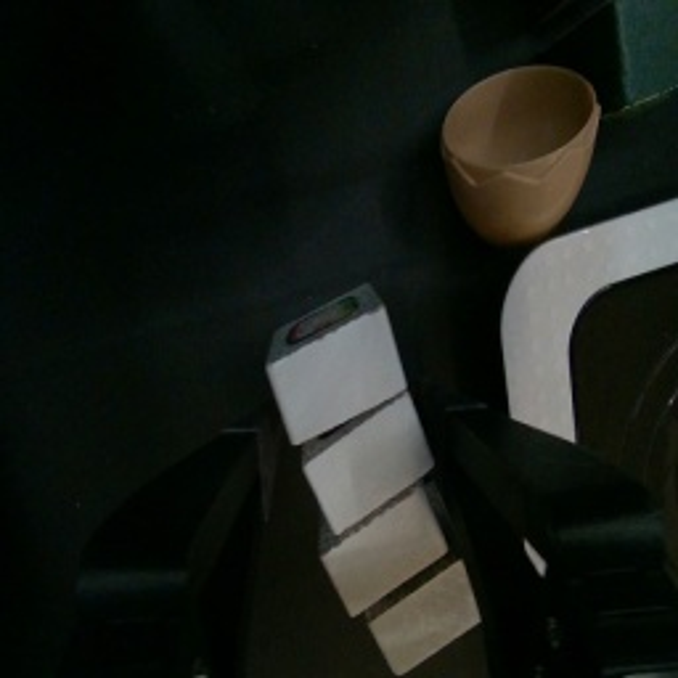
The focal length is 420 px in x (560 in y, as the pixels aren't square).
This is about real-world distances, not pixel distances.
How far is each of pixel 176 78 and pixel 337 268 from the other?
0.238 ft

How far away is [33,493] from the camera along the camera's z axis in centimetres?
16.2

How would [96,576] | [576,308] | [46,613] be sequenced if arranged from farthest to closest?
1. [46,613]
2. [576,308]
3. [96,576]

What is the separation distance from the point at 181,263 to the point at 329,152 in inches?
2.37

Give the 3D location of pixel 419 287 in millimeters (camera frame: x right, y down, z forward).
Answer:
(28, -15, 147)

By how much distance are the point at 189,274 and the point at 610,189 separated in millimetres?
148

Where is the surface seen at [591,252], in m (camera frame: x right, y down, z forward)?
(0.074, -0.020, 0.121)

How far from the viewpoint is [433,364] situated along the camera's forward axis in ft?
0.496

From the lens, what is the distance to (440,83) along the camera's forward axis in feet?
0.450

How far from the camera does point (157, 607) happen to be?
6.9 cm

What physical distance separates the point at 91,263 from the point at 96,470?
0.197 ft

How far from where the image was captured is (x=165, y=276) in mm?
149

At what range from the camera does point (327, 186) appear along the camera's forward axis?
0.469 ft

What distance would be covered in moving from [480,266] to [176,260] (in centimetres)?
10.8

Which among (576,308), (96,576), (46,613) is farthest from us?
(46,613)

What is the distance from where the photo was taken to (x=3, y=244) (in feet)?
0.484

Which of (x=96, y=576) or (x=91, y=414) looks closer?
(x=96, y=576)

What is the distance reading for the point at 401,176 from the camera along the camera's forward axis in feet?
0.466

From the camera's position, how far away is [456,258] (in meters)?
0.145

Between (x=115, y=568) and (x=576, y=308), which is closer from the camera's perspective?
(x=115, y=568)

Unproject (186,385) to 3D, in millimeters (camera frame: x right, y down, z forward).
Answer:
(-57, 12, 154)

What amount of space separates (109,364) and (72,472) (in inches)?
1.48
